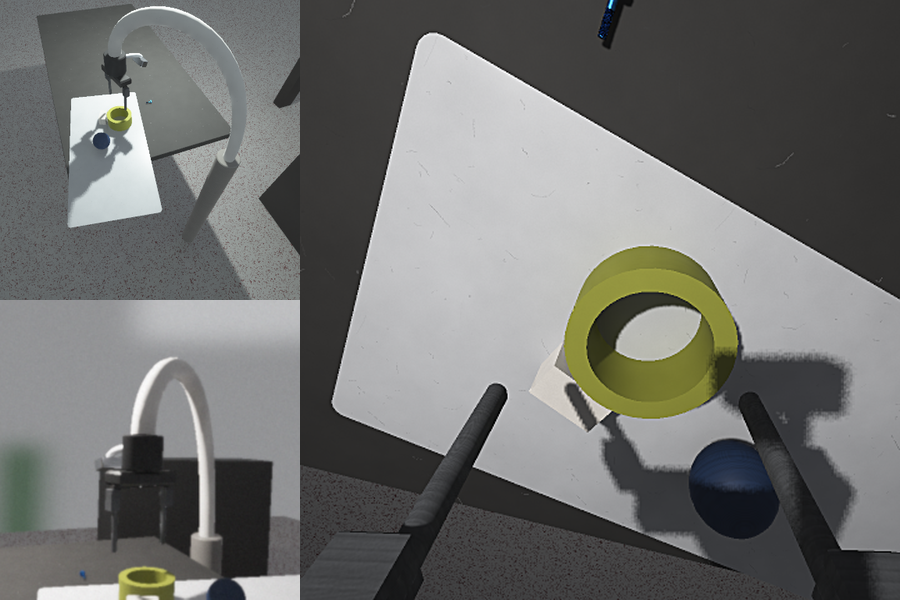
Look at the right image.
Question: I need to know if the bolt at pixel (607, 19) is closer than 15 in to the camera.
Answer: Yes

Question: Please report the distance between the lens and the block at pixel (565, 393).
Answer: It's roughly 9.7 in from the lens.

Question: In the actual world, the bolt at pixel (607, 19) is how far from the block at pixel (565, 393)?
Answer: About 8.6 in apart.

Question: 8 in — is pixel (379, 242) closer than that to the camera?
Answer: No

